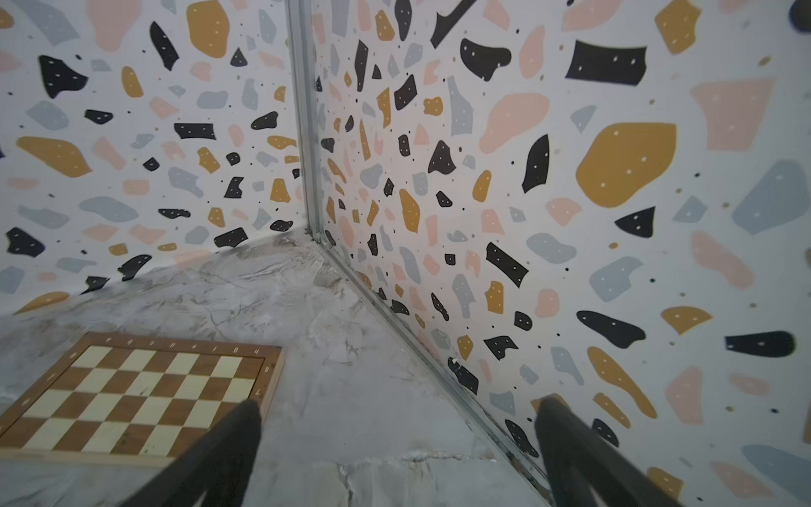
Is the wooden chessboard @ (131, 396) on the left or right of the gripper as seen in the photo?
Left
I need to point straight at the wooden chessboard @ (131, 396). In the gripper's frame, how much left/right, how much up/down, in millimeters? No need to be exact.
Left: 288 millimeters / down: 176 millimeters
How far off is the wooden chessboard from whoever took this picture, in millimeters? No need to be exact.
Approx. 302 millimeters
